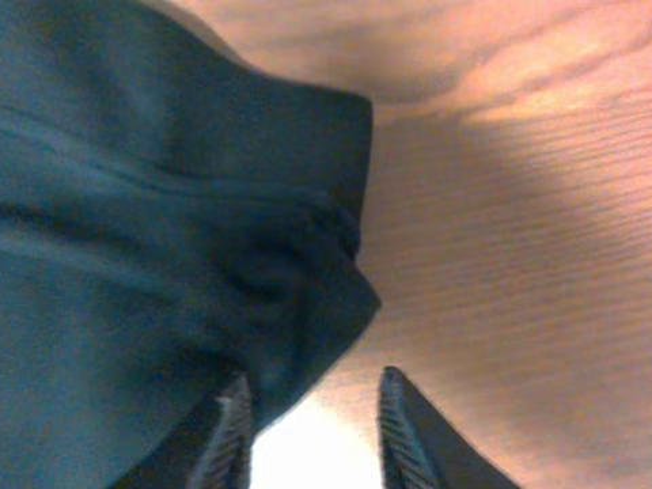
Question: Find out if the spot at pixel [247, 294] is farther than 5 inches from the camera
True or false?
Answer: True

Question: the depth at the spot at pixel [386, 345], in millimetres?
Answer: Close to 177 millimetres.

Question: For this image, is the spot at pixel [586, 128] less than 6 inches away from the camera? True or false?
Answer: False

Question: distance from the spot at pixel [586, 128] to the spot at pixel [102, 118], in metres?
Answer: That's roughly 0.209 metres.

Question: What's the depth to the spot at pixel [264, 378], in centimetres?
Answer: Looks like 17.0 centimetres.

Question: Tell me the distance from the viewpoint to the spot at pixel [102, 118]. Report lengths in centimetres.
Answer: About 17.7 centimetres from the camera.

